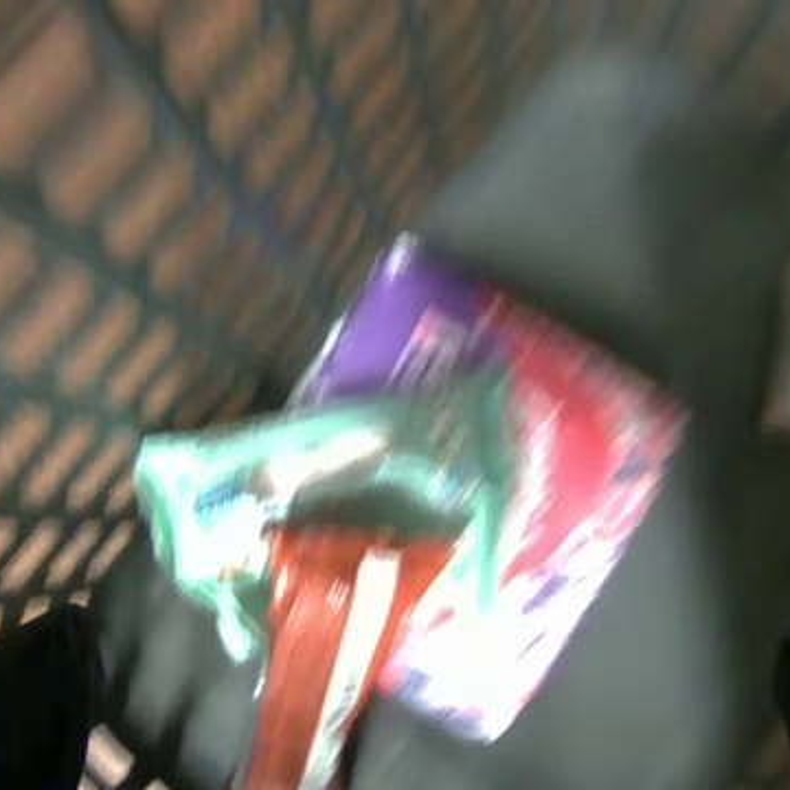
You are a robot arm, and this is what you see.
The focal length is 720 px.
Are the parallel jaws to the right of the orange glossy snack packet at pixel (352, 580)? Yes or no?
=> yes
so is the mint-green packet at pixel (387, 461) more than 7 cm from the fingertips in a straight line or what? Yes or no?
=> yes
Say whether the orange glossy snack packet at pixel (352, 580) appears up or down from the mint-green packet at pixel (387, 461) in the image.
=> down
